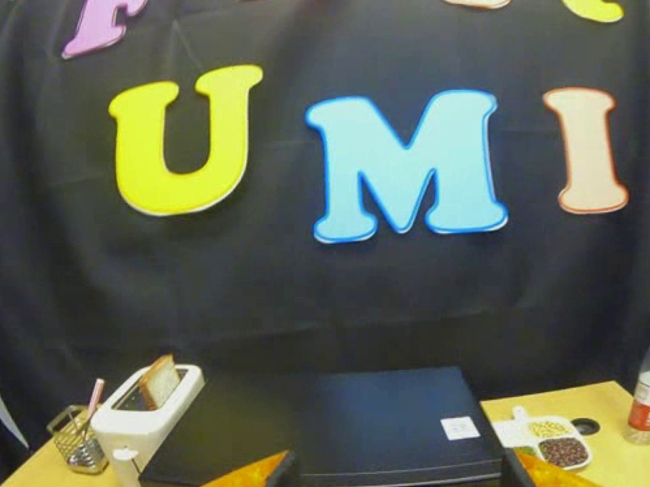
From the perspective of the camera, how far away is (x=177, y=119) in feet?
2.505

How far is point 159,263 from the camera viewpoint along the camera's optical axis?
30.29 inches

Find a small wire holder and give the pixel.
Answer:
(80, 436)

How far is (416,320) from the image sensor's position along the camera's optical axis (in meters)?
0.757

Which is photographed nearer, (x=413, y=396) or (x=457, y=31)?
(x=413, y=396)

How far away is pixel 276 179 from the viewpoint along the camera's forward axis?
2.488ft

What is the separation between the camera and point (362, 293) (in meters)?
0.759

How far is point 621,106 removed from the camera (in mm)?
720

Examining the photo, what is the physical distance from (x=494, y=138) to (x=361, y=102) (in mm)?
266

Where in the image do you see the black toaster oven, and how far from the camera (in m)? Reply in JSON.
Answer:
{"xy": [360, 472], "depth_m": 0.276}

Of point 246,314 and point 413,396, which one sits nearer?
point 413,396

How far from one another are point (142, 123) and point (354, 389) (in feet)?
2.312

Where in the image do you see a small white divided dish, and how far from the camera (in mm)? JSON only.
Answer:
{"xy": [552, 442], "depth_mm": 477}

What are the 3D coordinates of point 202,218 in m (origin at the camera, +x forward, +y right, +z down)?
(0.765, -0.231, -0.058)

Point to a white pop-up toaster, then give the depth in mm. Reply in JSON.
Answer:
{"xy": [149, 417], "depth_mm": 425}

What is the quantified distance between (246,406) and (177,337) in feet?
1.398

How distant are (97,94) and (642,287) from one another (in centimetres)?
128.5

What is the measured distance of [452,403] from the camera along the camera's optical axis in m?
0.370

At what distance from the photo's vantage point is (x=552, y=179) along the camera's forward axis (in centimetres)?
73.8

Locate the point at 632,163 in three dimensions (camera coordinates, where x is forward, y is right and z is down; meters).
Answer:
(0.722, 0.652, -0.225)

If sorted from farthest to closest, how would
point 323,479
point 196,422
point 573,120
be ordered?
point 573,120
point 196,422
point 323,479
